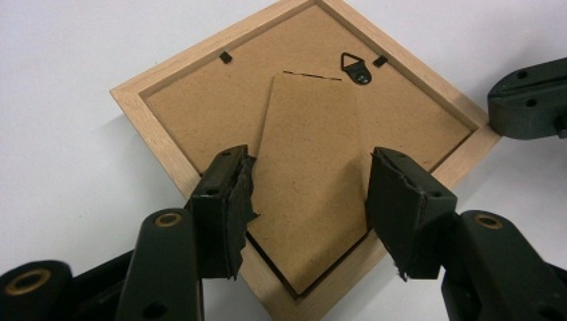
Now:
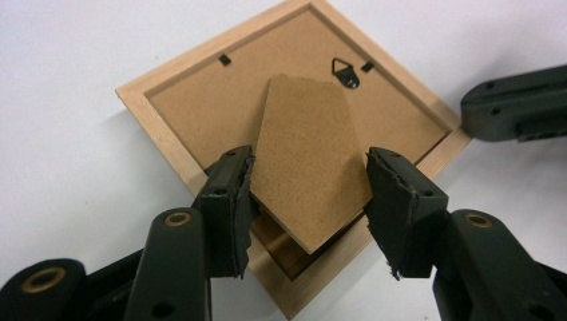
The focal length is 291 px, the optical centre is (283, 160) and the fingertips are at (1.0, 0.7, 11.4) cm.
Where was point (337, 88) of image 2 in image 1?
[347, 85]
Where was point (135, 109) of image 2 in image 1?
[130, 110]
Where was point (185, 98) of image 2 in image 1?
[182, 98]
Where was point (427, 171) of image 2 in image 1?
[450, 174]
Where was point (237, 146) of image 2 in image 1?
[232, 146]
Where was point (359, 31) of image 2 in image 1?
[369, 24]
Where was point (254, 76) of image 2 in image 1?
[257, 74]
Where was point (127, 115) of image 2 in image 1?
[124, 120]
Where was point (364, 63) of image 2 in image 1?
[376, 57]
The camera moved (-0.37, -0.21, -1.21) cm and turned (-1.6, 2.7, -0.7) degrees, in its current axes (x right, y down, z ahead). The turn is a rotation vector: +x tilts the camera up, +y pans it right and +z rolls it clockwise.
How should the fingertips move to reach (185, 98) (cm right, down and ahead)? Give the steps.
Match in image 1: (182, 98)
Lens distortion: small
Corrected for the turn = (182, 98) rotated by (1.6, -2.7, 0.7) degrees = (166, 87)
Disparity in x = 166 - 185 = -19 px
Pixels from centre = 166 - 283 = -117 px
Depth = (focal length × move right - pixels from centre × move ahead) / disparity = (291 × (-0.37) - (-117) × (-1.21)) / (-19) = (-107.67 - 141.57) / (-19) = -249.24 / (-19) = 13.1 cm
Right of the camera = (x - centre x) × depth / focal length = (185 - 283) × 13.1 / 291 = -4.4 cm
Down from the camera = (y - centre y) × depth / focal length = (98 - 160) × 13.1 / 291 = -2.8 cm
From the fingertips = (right, down, depth) - fingertips = (-4.4, -2.8, 13.1) - (1.0, 0.7, 11.4) = (-5.4, -3.5, 1.7) cm
Would the fingertips close on that exact spot? no
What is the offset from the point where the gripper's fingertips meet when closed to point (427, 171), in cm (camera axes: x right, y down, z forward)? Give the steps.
Match in image 1: (450, 174)
Lens distortion: small
Corrected for the turn = (450, 174) rotated by (1.6, -2.7, 0.7) degrees = (432, 168)
Disparity in x = 432 - 427 = 5 px, too small to triangulate
Depth by eye ≈ 12.7 cm
Right of the camera = (x - centre x) × depth / focal length = (427 - 283) × 12.7 / 291 = 6.3 cm
Down from the camera = (y - centre y) × depth / focal length = (171 - 160) × 12.7 / 291 = 0.5 cm
From the fingertips = (right, down, depth) - fingertips = (6.3, 0.5, 12.7) - (1.0, 0.7, 11.4) = (5.3, -0.2, 1.3) cm
Would the fingertips close on that exact spot? no
